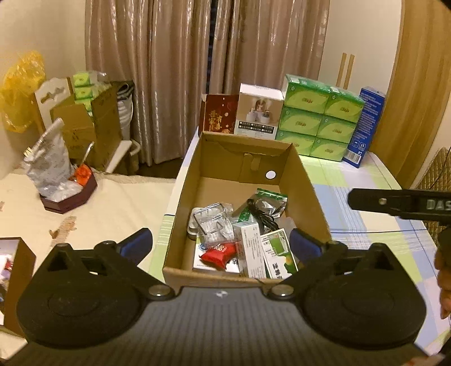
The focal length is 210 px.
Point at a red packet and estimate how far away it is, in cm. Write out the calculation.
Pixel: (218, 253)
Endpoints: (210, 265), (227, 242)
Span in the image = √((227 - 210)² + (265 - 242)²) = 29 px
Actual span ≈ 4.4 cm
Distance from the camera = focal length · actual span / span in the image = 210 · 4.4 / 29 = 31.9 cm
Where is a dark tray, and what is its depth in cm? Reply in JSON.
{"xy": [67, 197], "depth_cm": 70.4}
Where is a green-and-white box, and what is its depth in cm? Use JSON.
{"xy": [278, 253], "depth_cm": 30.2}
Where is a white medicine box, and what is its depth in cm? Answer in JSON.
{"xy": [250, 248], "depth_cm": 27.5}
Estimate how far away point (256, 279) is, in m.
0.202
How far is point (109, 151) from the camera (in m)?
1.102
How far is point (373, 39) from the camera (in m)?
0.625
